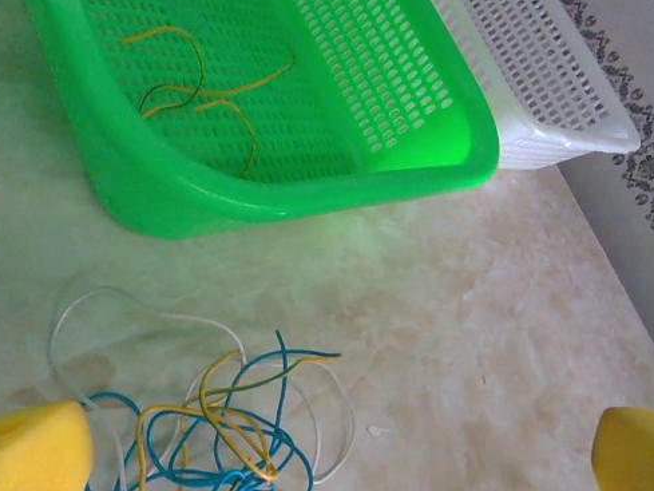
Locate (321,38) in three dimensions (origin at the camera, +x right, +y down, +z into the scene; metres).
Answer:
(-0.004, -0.161, 0.406)

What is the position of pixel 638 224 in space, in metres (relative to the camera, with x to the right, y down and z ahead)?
(0.392, -0.027, 0.649)

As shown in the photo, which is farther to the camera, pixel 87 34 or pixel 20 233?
pixel 20 233

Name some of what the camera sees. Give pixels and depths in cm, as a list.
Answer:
- green basket (320, 202): 21.0 cm

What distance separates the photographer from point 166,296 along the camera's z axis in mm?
258

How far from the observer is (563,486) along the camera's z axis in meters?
0.371

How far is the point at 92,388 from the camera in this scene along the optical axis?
22.0 centimetres

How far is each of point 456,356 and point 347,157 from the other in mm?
162

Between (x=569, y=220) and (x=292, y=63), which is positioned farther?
(x=569, y=220)

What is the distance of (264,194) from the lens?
19.2cm

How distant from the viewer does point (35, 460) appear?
0.265ft

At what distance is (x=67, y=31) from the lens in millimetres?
173

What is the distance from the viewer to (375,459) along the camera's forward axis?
0.941 feet

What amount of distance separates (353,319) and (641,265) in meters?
0.499

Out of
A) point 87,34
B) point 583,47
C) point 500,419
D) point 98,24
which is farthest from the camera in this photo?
point 583,47

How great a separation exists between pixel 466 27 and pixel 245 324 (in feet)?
0.868

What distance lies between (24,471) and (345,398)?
0.229m

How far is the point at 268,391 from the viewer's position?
26.7 cm
